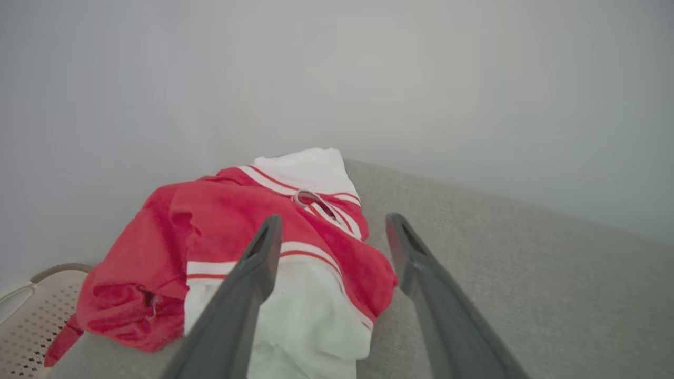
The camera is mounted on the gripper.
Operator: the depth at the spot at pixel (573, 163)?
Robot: It's 34.2 centimeters away.
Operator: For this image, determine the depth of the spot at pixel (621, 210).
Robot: The camera is 35.4 centimeters from the spot at pixel (621, 210).
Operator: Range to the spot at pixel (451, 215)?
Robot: 29.0 centimeters, roughly.
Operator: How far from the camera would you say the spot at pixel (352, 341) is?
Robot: I'd estimate 15.2 centimeters.
